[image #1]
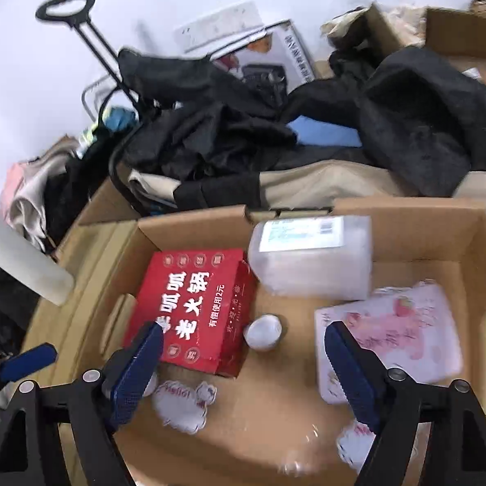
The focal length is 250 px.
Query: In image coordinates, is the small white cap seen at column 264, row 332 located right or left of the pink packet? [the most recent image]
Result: left
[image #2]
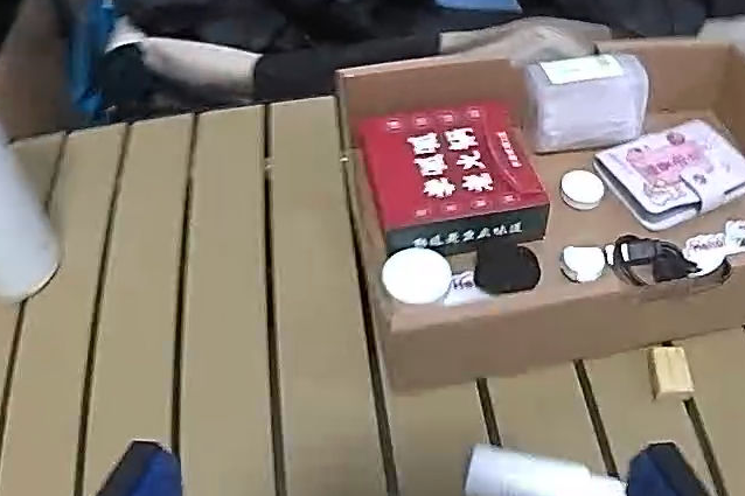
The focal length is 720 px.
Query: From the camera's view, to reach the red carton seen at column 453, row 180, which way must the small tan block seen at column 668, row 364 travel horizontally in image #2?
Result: left
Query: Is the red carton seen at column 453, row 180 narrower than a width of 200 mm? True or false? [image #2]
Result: true
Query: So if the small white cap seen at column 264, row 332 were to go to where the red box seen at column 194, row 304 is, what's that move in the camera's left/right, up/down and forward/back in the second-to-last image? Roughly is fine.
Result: left by 55 mm / up by 18 mm / forward by 14 mm
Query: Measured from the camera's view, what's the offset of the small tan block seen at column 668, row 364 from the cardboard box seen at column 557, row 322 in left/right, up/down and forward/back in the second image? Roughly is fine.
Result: right by 72 mm / down by 27 mm / forward by 26 mm
